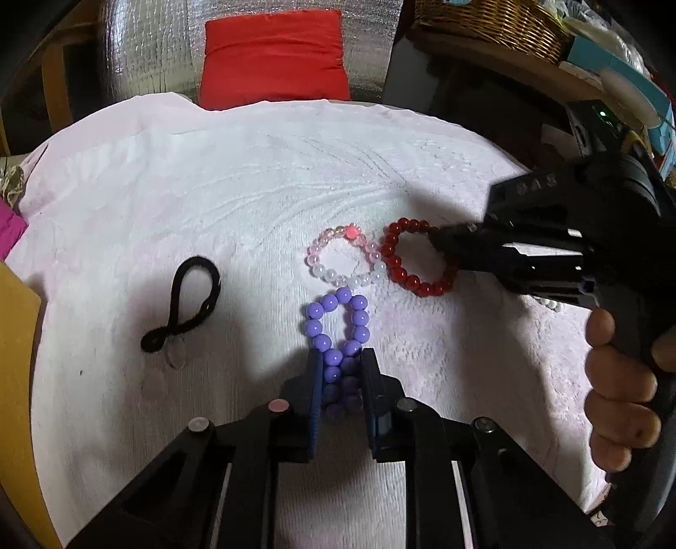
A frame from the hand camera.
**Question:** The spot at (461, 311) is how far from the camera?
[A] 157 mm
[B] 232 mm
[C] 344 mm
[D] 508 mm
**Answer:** [A] 157 mm

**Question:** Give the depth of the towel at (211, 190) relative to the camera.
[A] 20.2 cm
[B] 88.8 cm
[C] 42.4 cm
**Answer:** [A] 20.2 cm

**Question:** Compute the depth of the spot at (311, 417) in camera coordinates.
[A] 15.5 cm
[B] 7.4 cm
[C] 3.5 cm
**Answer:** [B] 7.4 cm

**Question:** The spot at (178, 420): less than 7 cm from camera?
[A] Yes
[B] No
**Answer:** [B] No

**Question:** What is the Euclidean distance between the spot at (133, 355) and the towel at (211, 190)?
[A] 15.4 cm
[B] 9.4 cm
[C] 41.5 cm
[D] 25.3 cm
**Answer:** [A] 15.4 cm

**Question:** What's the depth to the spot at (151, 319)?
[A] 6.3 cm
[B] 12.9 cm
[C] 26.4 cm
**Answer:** [B] 12.9 cm

